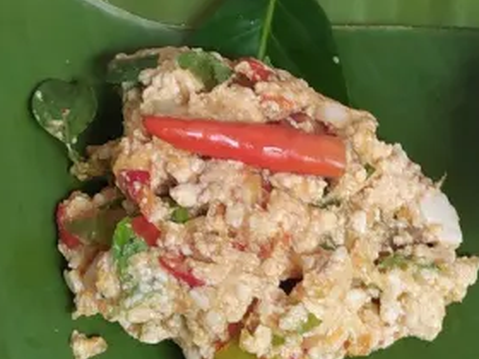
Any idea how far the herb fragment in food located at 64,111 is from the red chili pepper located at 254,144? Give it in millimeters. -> about 47 mm
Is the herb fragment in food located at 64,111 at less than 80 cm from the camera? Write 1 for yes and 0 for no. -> 1
